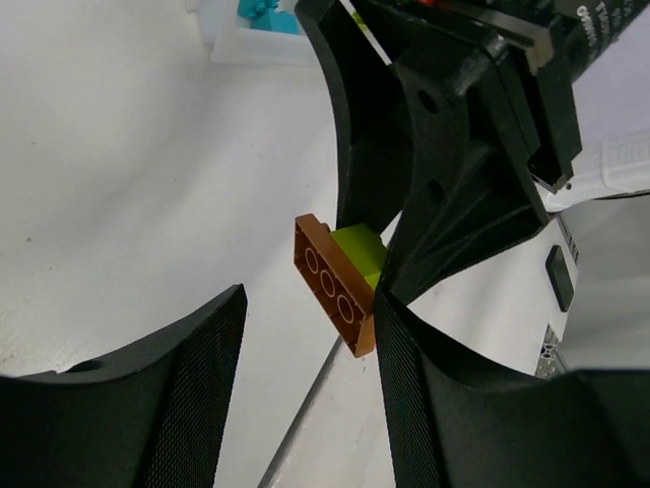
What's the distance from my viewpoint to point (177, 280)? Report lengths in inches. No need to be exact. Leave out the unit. 13
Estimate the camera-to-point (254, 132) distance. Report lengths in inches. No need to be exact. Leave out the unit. 15
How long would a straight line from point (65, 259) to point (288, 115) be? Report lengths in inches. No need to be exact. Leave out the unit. 10
